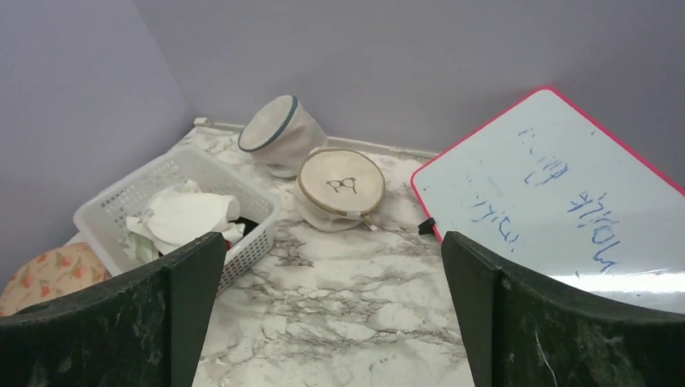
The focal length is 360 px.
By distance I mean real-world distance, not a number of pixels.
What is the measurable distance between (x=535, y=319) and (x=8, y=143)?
92.6 cm

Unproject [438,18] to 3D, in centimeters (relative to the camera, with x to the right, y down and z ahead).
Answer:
(16.9, -30.6, 62.6)

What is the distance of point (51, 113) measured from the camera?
0.749 m

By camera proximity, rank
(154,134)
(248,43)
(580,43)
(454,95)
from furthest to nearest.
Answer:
(154,134), (248,43), (454,95), (580,43)

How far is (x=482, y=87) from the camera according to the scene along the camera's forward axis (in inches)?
26.88

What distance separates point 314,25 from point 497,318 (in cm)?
73.9

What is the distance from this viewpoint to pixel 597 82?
0.596 metres

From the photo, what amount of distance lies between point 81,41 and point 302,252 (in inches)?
26.13

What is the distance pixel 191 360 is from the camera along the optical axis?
11.7 cm

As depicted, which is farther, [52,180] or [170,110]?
[170,110]

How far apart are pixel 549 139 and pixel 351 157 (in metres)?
0.343

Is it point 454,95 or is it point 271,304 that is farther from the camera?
point 454,95

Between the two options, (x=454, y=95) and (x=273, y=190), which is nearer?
(x=454, y=95)

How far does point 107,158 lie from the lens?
871 mm

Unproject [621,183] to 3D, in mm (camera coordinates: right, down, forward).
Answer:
(378, -14, 479)

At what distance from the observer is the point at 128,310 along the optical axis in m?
0.083

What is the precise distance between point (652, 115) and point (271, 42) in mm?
740

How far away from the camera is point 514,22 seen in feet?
1.919

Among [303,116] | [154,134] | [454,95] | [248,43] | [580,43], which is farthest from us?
[154,134]

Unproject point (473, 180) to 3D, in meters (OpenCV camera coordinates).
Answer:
(0.228, -0.022, 0.626)

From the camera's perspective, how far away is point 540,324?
7.4cm

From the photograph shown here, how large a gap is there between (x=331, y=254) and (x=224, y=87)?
568mm

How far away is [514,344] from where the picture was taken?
0.086m
